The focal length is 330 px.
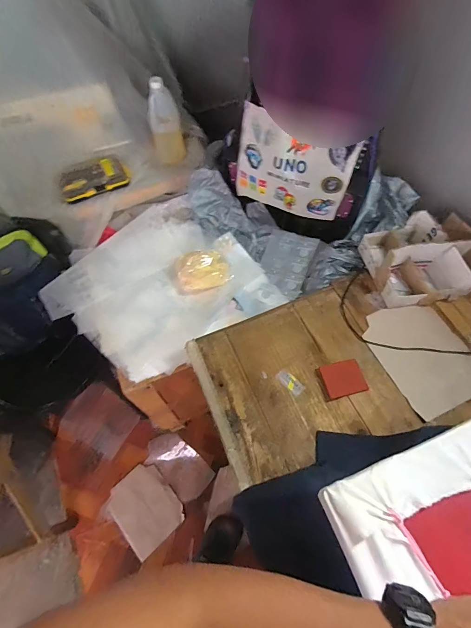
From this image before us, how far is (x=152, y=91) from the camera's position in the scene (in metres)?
0.88

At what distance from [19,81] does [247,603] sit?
1.16m

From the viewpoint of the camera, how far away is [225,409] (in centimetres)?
73.6

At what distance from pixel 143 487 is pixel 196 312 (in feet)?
2.70

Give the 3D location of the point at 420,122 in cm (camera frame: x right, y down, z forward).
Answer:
(49.2, -50.9, 88.2)

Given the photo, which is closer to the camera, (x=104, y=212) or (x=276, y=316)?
(x=276, y=316)

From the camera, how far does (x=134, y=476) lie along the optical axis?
1314 millimetres

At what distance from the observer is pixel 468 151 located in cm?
84.9

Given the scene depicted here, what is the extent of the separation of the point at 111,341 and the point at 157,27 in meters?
0.99

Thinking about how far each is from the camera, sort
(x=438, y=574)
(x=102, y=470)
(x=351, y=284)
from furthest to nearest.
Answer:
(x=102, y=470) → (x=351, y=284) → (x=438, y=574)

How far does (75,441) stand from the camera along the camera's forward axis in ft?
4.45

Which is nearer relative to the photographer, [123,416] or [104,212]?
[104,212]

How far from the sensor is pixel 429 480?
49.9 cm

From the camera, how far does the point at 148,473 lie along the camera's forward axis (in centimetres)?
131.6

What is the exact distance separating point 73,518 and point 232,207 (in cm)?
126.8

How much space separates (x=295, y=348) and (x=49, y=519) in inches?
45.64

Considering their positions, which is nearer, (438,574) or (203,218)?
(438,574)

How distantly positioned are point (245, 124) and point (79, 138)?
0.51 m

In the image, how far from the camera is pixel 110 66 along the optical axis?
900 millimetres

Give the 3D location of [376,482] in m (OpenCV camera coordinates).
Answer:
(0.213, 0.255, 0.501)

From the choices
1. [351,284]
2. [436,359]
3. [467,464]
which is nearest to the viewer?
[467,464]

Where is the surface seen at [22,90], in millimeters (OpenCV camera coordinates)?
(-552, -577, 857)

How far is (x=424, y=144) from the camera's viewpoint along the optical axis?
0.90 metres
